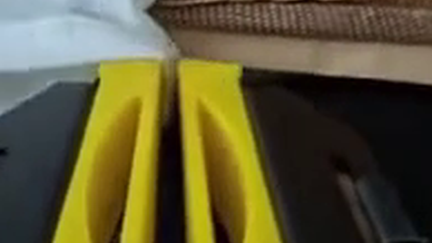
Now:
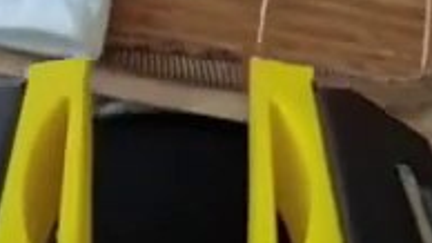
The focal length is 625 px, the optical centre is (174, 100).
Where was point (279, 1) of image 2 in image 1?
out of view
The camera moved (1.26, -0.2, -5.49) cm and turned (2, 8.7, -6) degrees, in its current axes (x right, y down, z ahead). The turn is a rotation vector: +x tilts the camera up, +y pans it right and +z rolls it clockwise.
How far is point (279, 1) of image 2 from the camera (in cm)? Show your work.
Match in image 1: out of view, so can't triangulate
Depth by eye ≈ 23.7 cm
